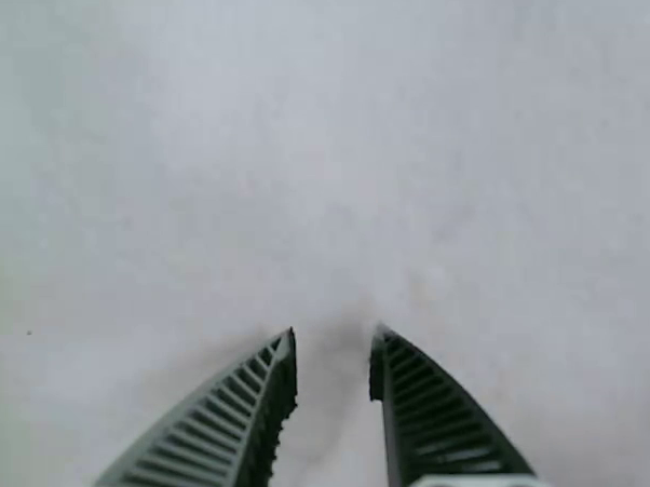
<question>Is pixel (313, 184) located more distant from the camera compared to pixel (468, 436)? Return JSON.</question>
<answer>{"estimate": true}</answer>
<question>Pixel (282, 217): less than 0.29 m from camera? Return JSON.</question>
<answer>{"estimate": true}</answer>
<question>Please give distance of pixel (313, 184) from pixel (550, 246). Report lengths in meters. Return JSON.</question>
<answer>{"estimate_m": 0.072}</answer>
<question>From where this photo was taken, how far away is pixel (98, 102), in meters? Return JSON.</question>
<answer>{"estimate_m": 0.138}</answer>
<question>How far does pixel (550, 246) lie from the point of view of this shot, in meters? Return JSON.</question>
<answer>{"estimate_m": 0.144}</answer>
<question>Tell me how far into the scene pixel (406, 55) sits, measured from the camera. Report lengths in meters. Return JSON.</question>
<answer>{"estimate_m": 0.138}</answer>
